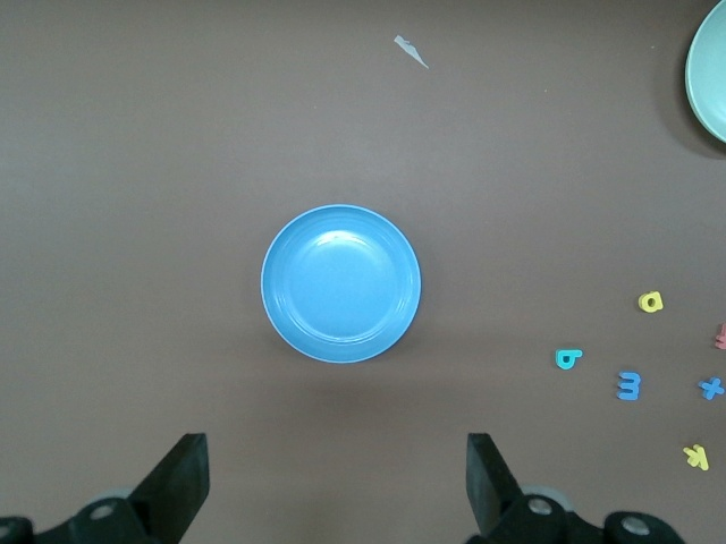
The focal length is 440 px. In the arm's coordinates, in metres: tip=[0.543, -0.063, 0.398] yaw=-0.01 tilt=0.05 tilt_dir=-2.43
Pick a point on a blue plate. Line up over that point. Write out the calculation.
Blue plate: pixel (340, 283)
Where the gripper would land: (370, 288)
Error right in the image ≈ -0.037 m
Error up in the image ≈ 0.007 m
Image right, in the arm's axes = (cos(yaw), sin(yaw)) = (cos(-0.01), sin(-0.01)) = (1.000, -0.010)
Image up, in the arm's axes = (-sin(yaw), cos(yaw)) = (0.010, 1.000)
Move = error right · image right + error up · image up = -0.037 · (1.000, -0.010) + 0.007 · (0.010, 1.000) = (-0.037, 0.007) m
Goal = tip + move = (0.543, -0.063) + (-0.037, 0.007) = (0.506, -0.056) m
Distance to move = √((-0.037)² + 0.007²) = 0.038 m
Lined up before moving (within 0.02 m)? 0.038 ≥ 0.02, so no
